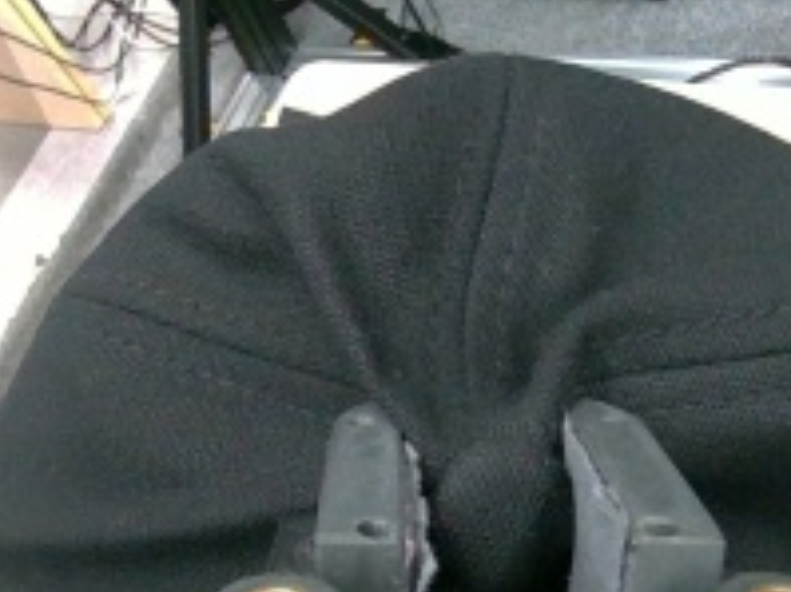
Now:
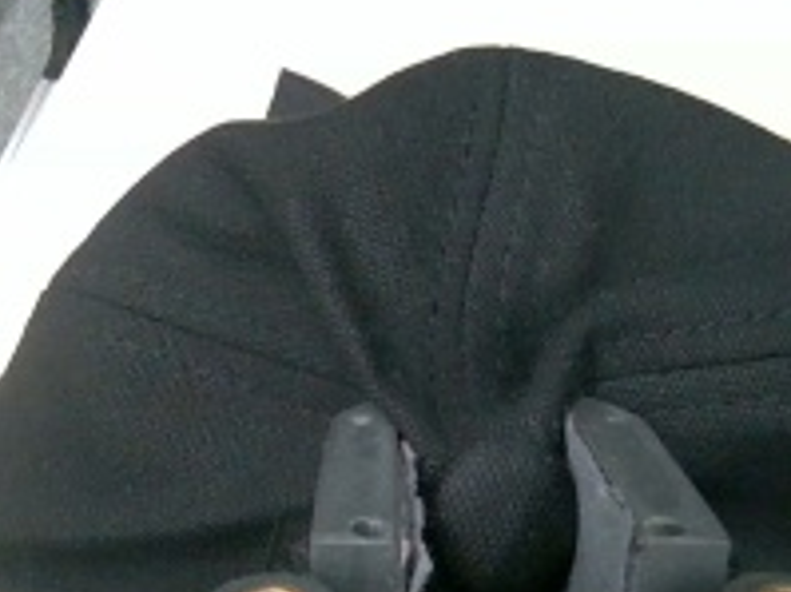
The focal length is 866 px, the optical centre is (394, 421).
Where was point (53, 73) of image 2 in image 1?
hidden
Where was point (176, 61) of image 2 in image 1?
hidden
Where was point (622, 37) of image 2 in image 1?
hidden
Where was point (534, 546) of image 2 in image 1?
moved
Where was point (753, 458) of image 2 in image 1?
moved
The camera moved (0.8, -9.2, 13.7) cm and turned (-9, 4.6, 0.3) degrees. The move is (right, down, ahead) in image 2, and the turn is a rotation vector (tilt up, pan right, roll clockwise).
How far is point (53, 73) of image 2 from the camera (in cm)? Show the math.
Same point in image 1: hidden, so can't triangulate
Depth ~ 134.2 cm
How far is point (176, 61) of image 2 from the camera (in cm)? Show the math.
Same point in image 1: hidden, so can't triangulate
Depth ~ 49.6 cm
